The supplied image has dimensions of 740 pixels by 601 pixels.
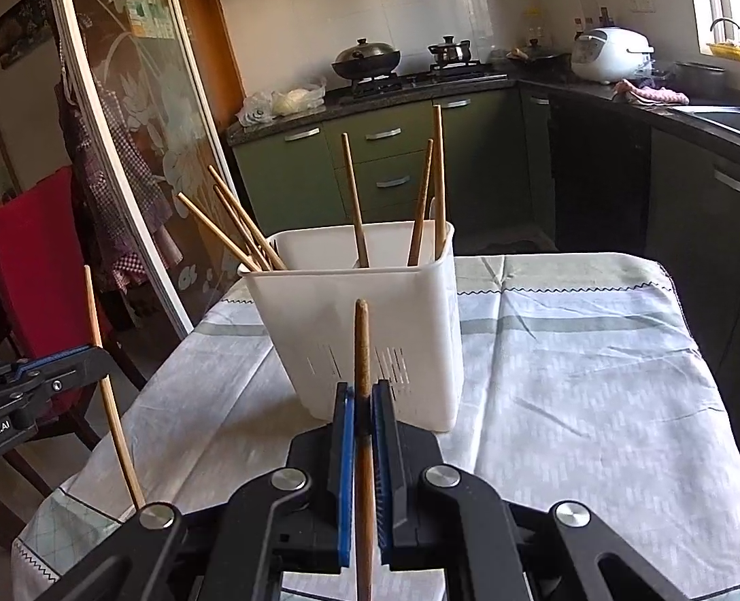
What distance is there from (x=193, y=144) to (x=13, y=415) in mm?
1439

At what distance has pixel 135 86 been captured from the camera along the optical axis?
0.937 m

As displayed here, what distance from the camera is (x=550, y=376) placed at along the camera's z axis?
0.343 m

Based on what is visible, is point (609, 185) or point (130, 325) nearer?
point (609, 185)

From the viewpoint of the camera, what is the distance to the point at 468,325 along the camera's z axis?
42.7 centimetres

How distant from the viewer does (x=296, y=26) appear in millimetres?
1817

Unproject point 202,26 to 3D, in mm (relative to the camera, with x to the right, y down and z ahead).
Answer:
(-780, -1295, 1555)

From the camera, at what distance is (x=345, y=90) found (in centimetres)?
189.9

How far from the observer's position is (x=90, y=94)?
2.284ft

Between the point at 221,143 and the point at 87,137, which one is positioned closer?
the point at 87,137

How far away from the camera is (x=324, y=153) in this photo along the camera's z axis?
1694 mm

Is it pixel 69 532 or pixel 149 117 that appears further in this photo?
pixel 149 117

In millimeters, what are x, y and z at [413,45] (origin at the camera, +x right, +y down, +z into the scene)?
(241, -1338, 1903)

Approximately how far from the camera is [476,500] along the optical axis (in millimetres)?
68

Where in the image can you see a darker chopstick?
(363, 352)

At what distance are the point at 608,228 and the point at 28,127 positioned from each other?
3202 millimetres

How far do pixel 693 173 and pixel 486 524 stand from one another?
1.023 m

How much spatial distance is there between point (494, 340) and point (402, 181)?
59.07 inches
